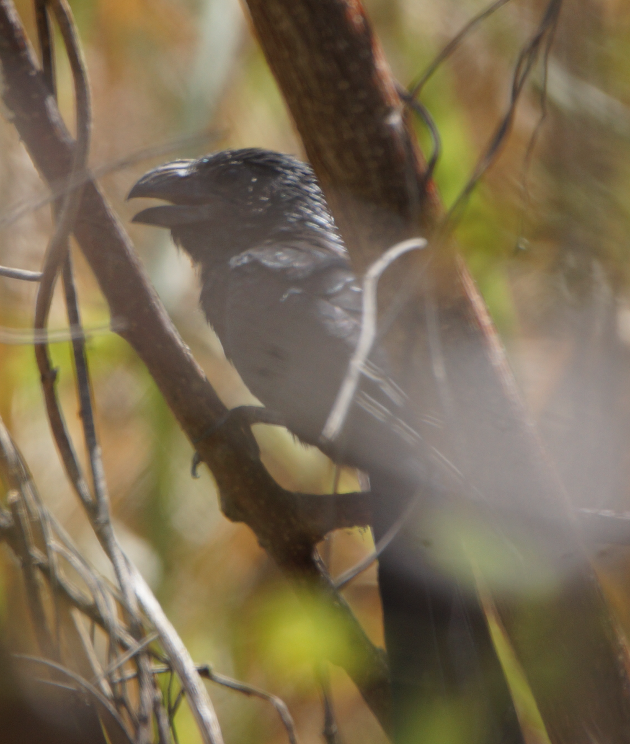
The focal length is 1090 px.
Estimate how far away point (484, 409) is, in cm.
35.1
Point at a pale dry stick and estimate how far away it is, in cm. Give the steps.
Position in the image: (364, 337)
Edges: (324, 442), (403, 240)
Size in pixels = √((403 − 324)² + (442 − 240)²) = 217 px
Physical size ≈ 6.2 cm
Depth = focal length × physical size ÷ size in pixels = 1090 × 6.2 ÷ 217 = 31.1 cm
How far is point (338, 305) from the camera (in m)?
0.442
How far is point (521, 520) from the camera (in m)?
0.355
